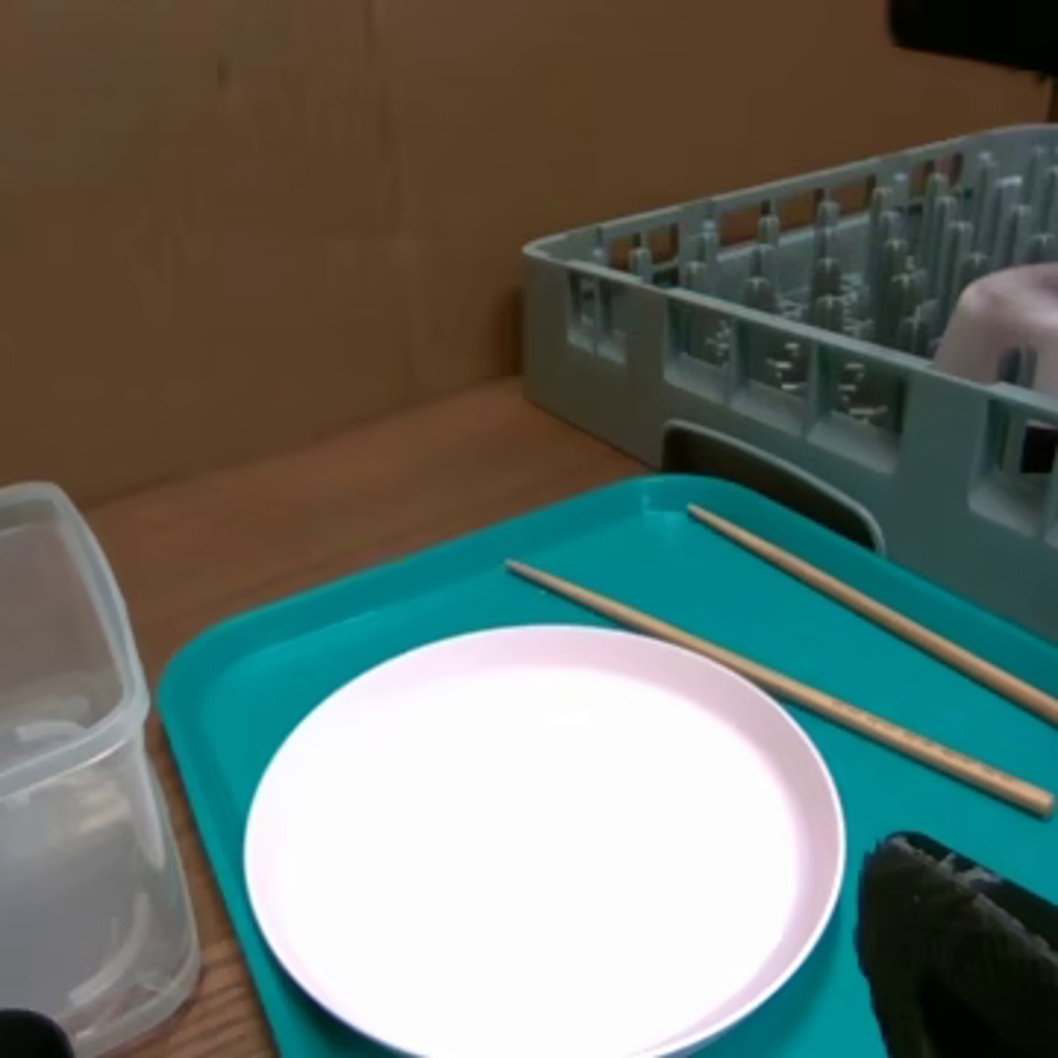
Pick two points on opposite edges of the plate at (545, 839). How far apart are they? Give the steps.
True size ≈ 18.2 cm
Edges: (245, 841), (841, 841)
Size in pixels = 841 − 245 = 596 px
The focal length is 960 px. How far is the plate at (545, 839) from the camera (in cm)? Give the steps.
Depth = focal length × true size / size in pixels = 960 × 18.2 / 596 = 29.3 cm
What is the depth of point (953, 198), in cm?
71.1
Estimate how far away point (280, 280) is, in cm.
60.3
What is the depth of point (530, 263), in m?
0.614
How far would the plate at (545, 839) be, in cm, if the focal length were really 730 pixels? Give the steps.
Depth = focal length × true size / size in pixels = 730 × 18.2 / 596 = 22.3 cm
